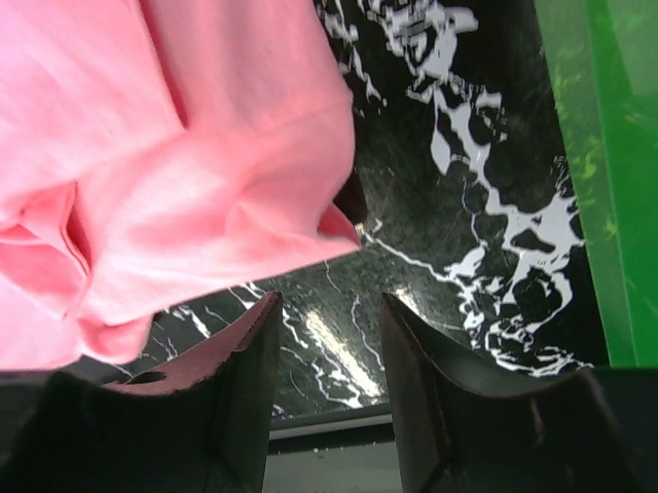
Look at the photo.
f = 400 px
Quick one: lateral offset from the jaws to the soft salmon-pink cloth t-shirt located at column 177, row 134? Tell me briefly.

Something like 2.1 inches to the left.

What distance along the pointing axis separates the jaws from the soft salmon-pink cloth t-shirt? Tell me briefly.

1.7 inches or so.

